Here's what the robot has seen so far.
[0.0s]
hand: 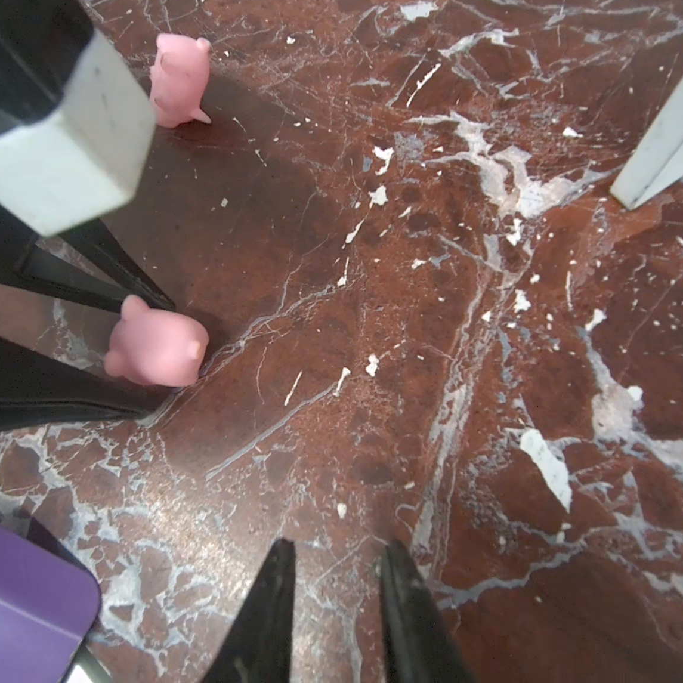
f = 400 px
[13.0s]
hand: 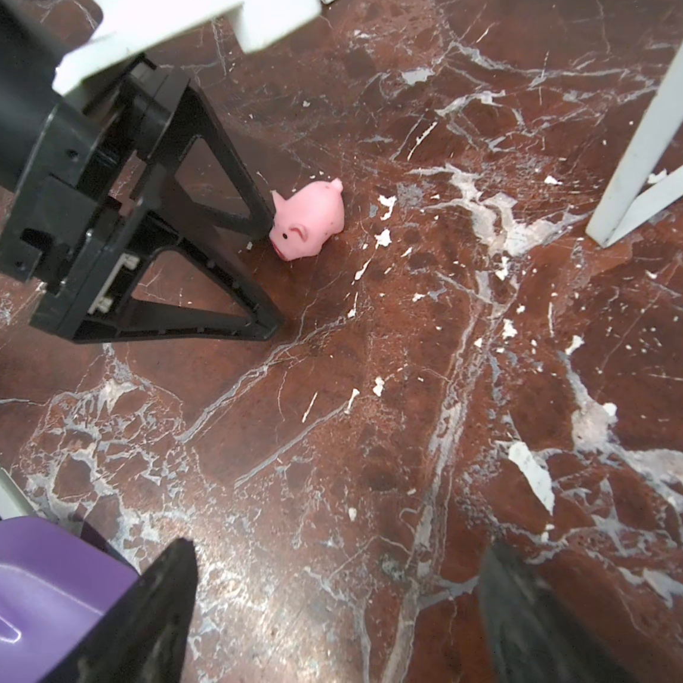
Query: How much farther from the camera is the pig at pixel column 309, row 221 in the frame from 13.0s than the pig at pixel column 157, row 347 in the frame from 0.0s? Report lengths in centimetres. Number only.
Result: 5.8
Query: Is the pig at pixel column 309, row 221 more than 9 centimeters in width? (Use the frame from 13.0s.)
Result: nope
